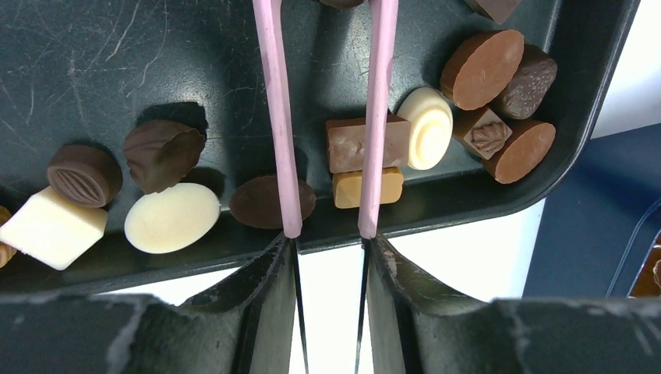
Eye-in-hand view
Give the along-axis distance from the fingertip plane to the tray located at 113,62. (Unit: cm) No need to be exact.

Around 3 cm.

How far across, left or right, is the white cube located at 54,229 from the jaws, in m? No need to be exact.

0.11 m left.

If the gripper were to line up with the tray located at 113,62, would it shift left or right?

Left.

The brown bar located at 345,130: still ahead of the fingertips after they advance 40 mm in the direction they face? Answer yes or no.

No.

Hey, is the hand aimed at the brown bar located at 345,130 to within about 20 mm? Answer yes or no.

No.

